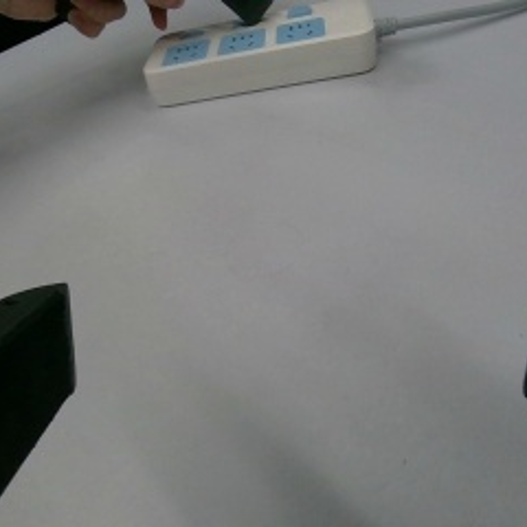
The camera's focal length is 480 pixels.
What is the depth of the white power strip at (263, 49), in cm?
32.8
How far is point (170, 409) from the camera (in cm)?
19.5
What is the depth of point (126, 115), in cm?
36.0
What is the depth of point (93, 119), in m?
0.37
